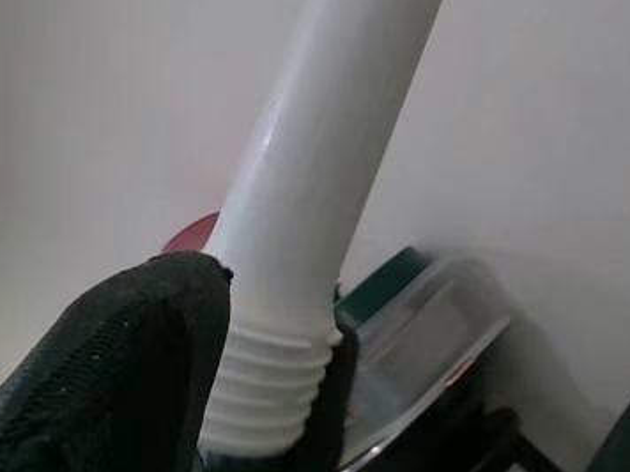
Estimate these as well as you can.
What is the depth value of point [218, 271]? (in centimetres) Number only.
9.8

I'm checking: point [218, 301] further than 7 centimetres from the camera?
yes

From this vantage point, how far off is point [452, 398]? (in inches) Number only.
39.7

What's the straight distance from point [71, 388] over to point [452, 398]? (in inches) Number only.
38.9

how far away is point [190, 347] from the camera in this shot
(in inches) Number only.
3.4

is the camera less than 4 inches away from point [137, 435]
yes

